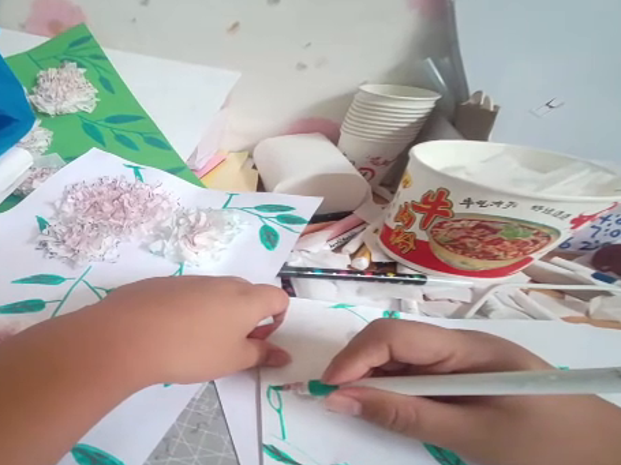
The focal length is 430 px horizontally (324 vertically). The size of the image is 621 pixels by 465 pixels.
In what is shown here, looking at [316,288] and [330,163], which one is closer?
[316,288]

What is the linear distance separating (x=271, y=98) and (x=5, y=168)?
0.31 meters

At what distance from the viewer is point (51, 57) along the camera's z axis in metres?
0.41

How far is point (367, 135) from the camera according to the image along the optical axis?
1.535ft

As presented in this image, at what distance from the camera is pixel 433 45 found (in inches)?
18.31

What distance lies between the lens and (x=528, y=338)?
28.2cm

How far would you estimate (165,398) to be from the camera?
0.18 meters

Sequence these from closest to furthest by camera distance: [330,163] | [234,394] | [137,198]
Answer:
[234,394], [137,198], [330,163]

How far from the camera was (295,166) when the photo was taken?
0.42m

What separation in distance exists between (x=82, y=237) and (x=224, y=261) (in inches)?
3.76

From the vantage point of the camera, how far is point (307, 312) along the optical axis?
0.26 metres

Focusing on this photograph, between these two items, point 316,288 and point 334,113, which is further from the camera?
point 334,113

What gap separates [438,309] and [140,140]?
0.30 m

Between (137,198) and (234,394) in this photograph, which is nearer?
(234,394)

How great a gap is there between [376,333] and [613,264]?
30.8 centimetres

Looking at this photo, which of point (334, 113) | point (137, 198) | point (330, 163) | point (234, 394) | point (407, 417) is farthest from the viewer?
point (334, 113)

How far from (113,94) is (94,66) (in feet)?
0.14

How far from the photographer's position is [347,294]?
1.013 ft

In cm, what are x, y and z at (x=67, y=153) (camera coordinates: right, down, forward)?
(-21.5, -10.2, 36.1)

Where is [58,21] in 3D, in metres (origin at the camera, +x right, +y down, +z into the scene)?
(-0.259, -0.300, 0.432)

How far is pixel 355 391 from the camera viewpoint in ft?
0.57

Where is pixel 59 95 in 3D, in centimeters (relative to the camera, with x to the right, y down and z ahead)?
(-23.1, -17.7, 37.8)

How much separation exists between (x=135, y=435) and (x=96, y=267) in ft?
0.46
